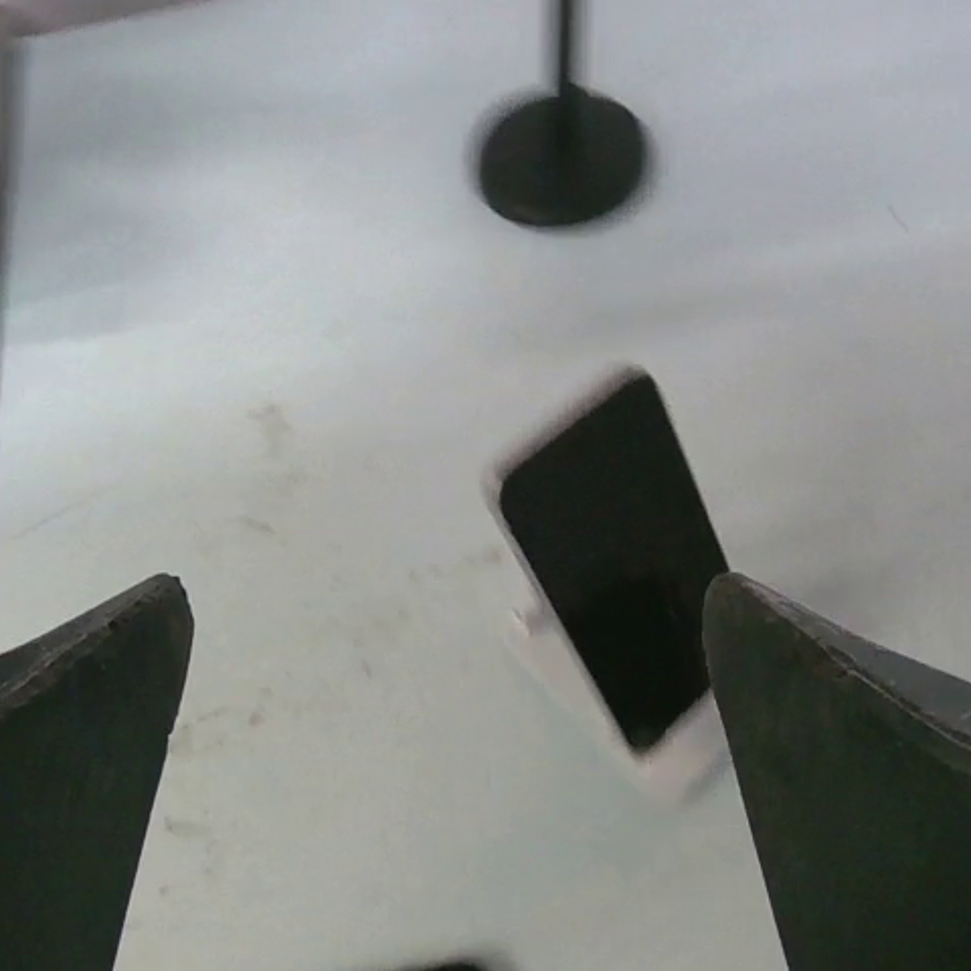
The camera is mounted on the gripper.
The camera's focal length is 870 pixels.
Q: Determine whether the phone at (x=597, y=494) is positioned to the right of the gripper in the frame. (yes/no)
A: Yes.
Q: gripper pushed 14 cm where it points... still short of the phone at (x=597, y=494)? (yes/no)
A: No.
